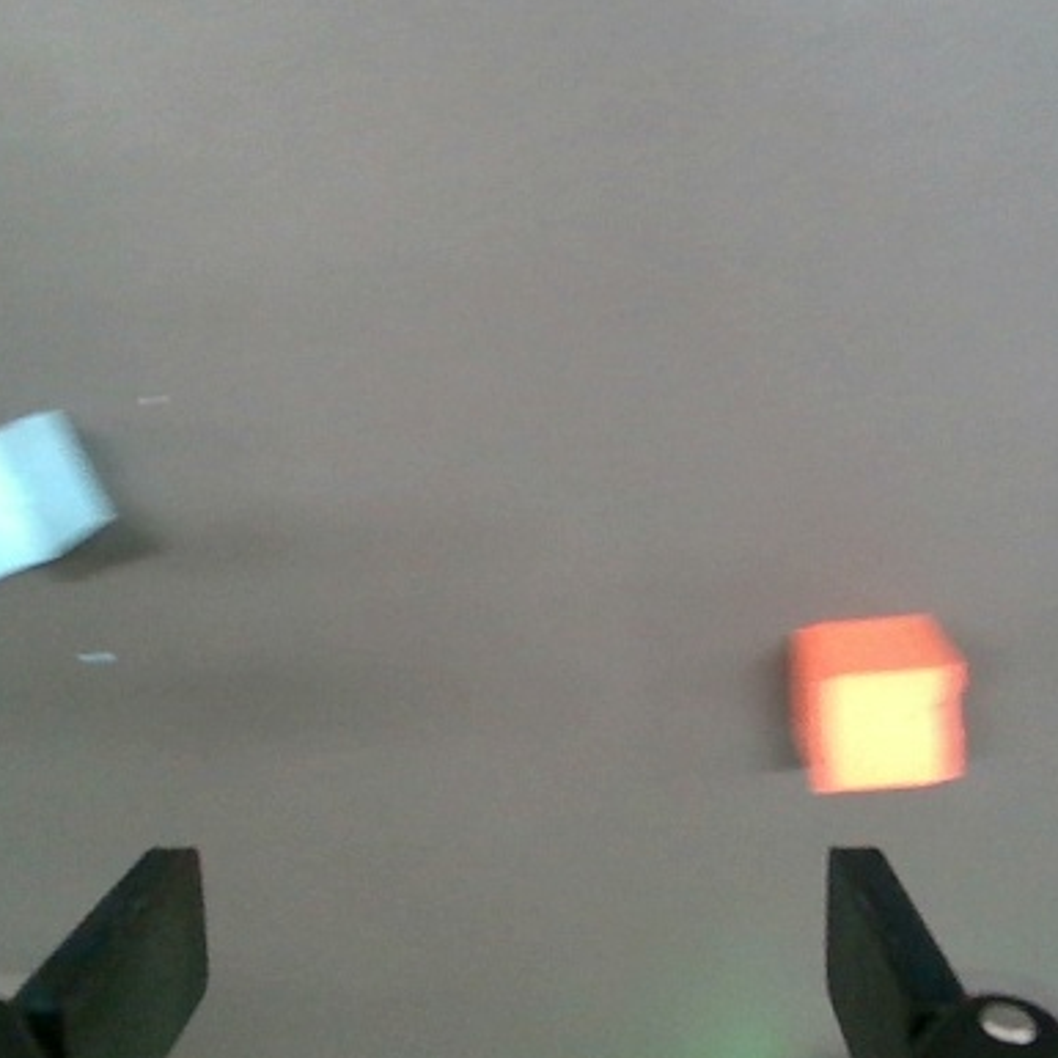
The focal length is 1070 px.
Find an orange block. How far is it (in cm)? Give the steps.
Pixel: (878, 685)
Opposite edges: (874, 620), (887, 787)
Apparent size = sqrt((887 - 874)^2 + (787 - 620)^2) = 168 px
Physical size ≈ 8.3 cm
Depth = focal length * physical size / apparent size = 1070 * 8.3 / 168 = 52.9 cm
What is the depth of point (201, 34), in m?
0.484
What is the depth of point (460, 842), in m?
0.606
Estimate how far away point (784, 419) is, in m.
0.528
